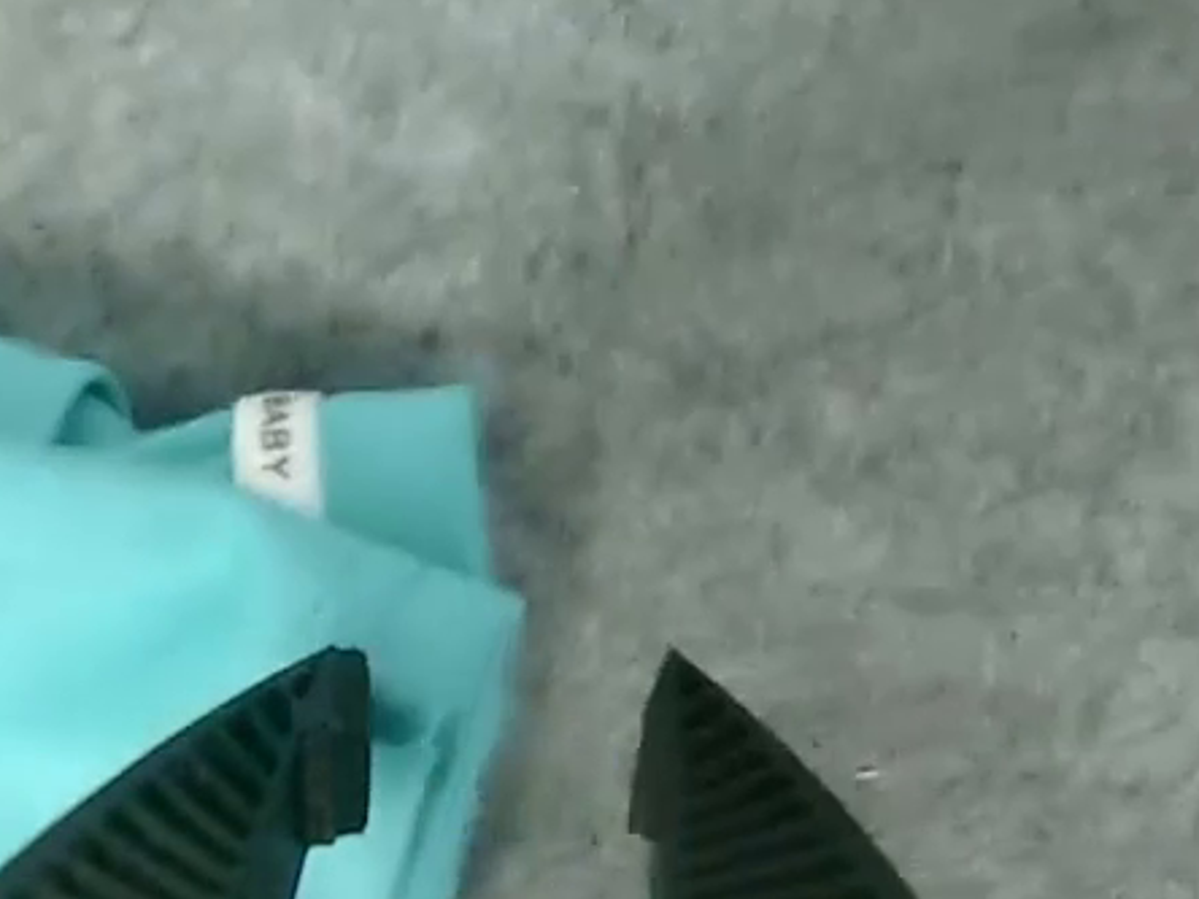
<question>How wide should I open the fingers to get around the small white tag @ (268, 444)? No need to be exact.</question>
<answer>1 centimeter</answer>
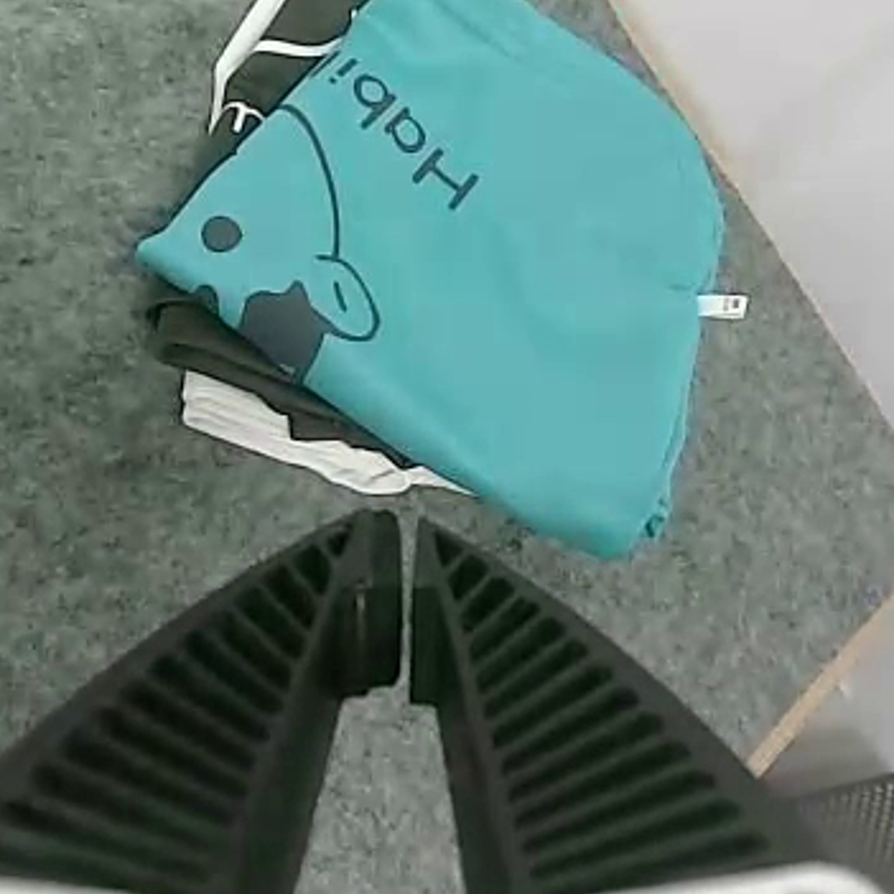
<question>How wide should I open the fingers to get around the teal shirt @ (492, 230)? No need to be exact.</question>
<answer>14 centimeters</answer>
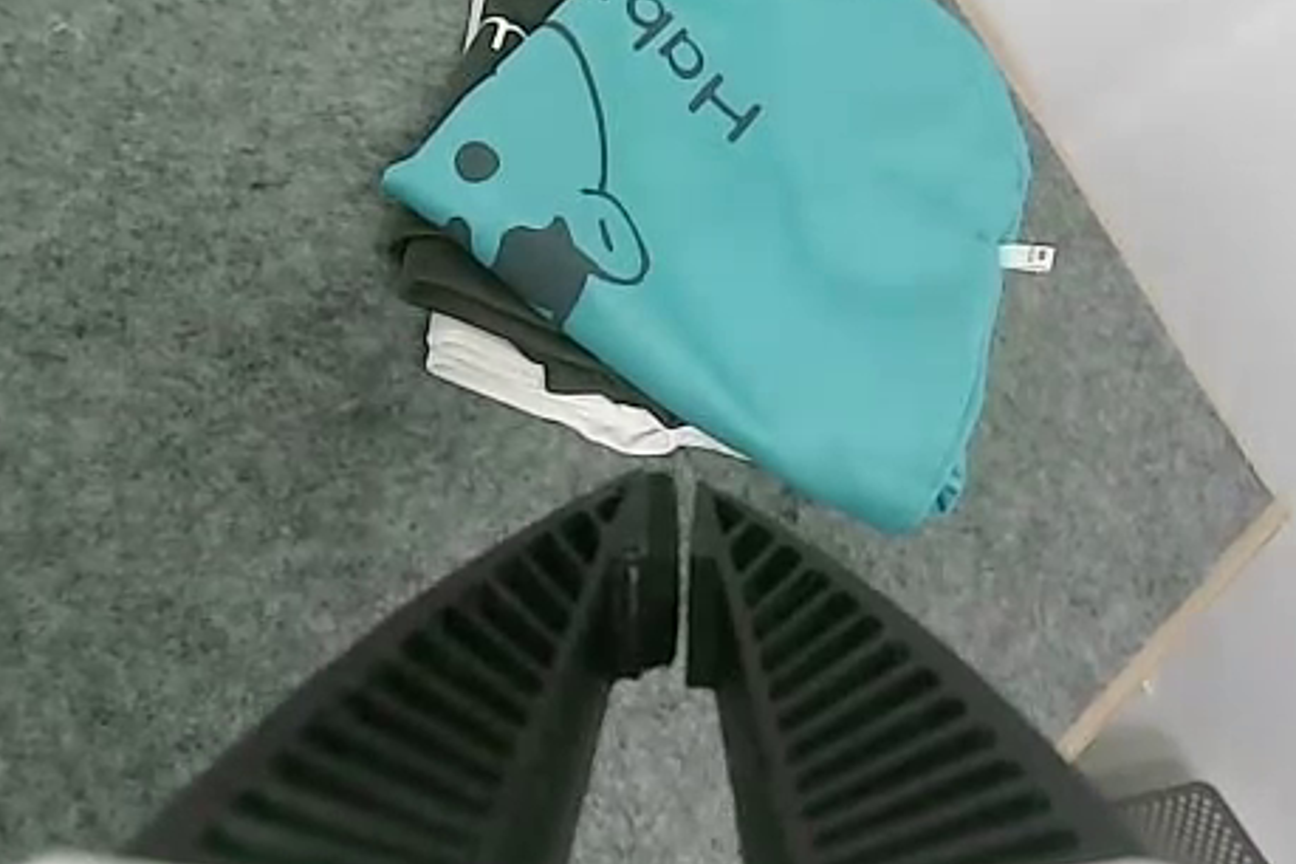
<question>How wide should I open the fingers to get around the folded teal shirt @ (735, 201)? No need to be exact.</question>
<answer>14 centimeters</answer>
